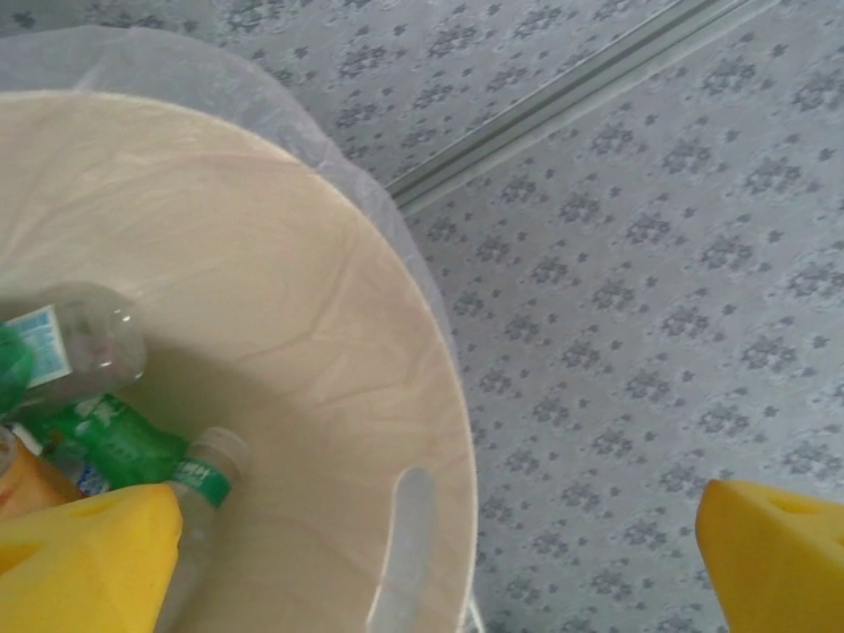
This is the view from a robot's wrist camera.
Determine which is closer to the fingertips between the green plastic bottle at x=100, y=429 and the bin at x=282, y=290.
the bin
